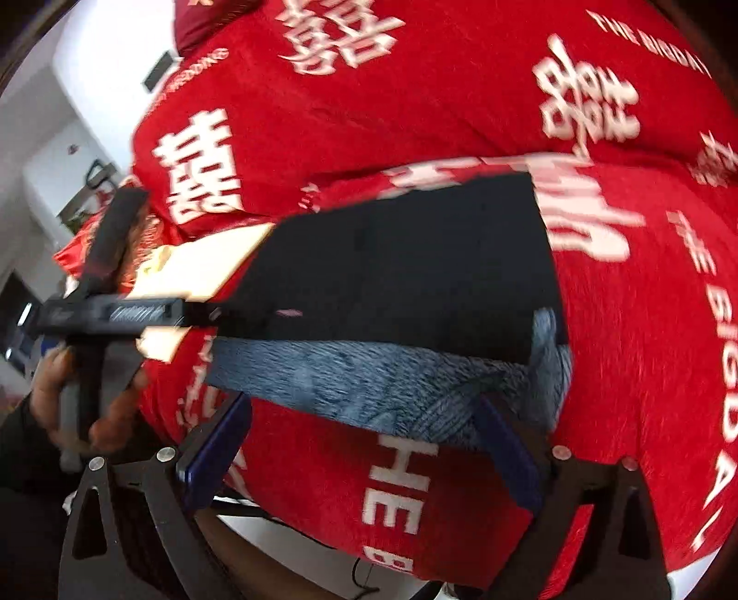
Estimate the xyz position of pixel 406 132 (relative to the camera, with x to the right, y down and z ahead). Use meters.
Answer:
(0.072, -0.299, 0.395)

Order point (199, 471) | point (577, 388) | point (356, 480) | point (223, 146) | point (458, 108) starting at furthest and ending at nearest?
1. point (223, 146)
2. point (458, 108)
3. point (356, 480)
4. point (577, 388)
5. point (199, 471)

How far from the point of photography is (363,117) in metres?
0.399

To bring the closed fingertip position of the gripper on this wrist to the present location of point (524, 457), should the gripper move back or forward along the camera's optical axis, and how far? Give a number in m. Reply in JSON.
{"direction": "back", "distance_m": 0.062}

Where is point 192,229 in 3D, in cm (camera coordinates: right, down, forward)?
(-54.0, -26.9, 75.6)

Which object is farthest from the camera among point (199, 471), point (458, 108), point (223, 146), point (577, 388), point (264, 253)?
point (223, 146)

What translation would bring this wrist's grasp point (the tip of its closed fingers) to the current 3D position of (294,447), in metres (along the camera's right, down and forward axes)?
(-0.055, 0.069, 0.074)

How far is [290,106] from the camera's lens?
1.444ft

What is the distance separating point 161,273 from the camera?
0.668m

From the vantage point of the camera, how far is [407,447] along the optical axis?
16.3 centimetres

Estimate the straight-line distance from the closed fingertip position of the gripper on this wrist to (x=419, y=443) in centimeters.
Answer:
6.4

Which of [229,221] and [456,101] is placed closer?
[456,101]

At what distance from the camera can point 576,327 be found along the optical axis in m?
0.150

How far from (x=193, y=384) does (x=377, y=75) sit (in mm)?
555

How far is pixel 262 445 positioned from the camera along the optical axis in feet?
0.725

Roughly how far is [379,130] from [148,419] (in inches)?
25.76

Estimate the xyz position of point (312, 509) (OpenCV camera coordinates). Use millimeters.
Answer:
(-39, 151, 180)

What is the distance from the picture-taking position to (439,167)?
42.0cm

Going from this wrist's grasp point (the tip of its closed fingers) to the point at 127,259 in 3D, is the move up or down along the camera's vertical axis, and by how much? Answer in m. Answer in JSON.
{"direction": "up", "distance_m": 0.074}

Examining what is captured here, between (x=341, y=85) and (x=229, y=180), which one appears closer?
(x=341, y=85)

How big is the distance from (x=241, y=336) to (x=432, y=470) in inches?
6.44

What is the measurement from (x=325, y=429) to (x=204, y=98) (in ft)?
2.604

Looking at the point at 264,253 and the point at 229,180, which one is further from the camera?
the point at 229,180

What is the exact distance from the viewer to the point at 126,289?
652 millimetres

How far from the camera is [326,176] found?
0.517 meters

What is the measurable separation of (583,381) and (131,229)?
1.001ft

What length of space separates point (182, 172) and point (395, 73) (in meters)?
0.666
